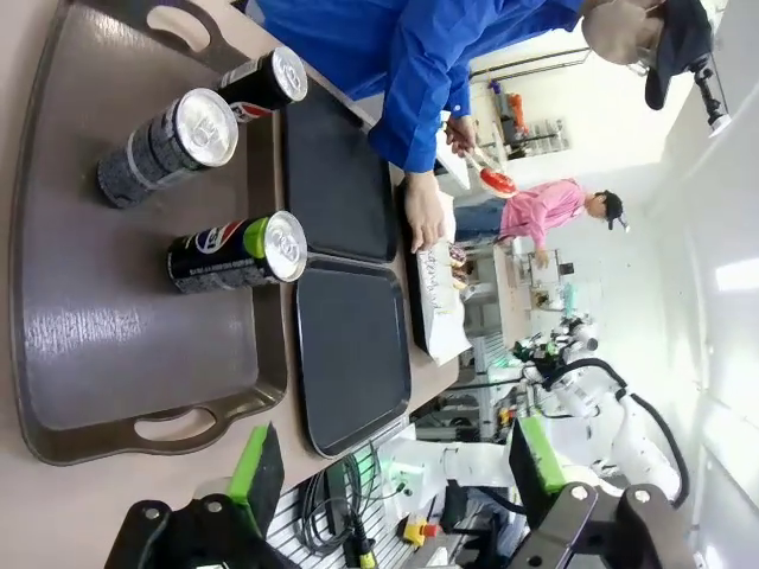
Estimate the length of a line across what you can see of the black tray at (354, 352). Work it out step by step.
Actual size ≈ 27.1 cm
Edges: (347, 262), (359, 442)
Apparent size = √((359 - 347)² + (442 - 262)²) = 180 px
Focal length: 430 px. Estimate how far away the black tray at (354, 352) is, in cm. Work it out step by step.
Depth = focal length × actual size / apparent size = 430 × 27.1 / 180 = 64.7 cm
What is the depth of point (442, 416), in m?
3.367
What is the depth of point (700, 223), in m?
3.401
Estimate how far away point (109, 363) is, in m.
0.274
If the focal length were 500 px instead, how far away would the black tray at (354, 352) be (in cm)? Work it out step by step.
Depth = focal length × actual size / apparent size = 500 × 27.1 / 180 = 75.3 cm
